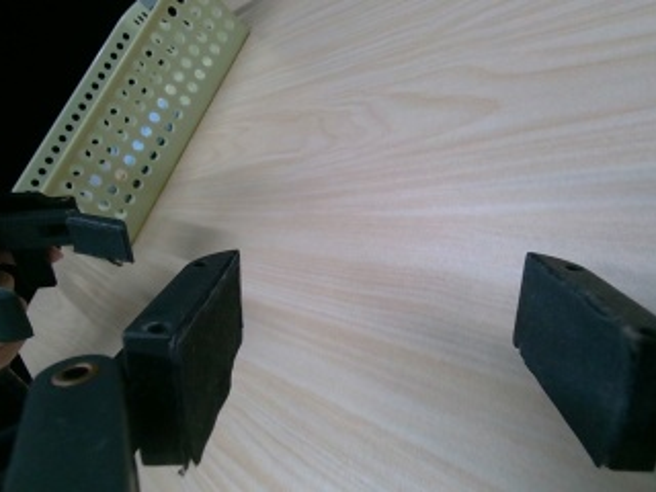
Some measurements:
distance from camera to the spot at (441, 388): 0.141 meters.
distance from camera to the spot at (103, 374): 0.065 meters.
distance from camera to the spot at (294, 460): 0.168 meters.
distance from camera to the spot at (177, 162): 0.421 meters.
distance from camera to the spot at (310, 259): 0.217 meters.
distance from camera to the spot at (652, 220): 0.119 meters.
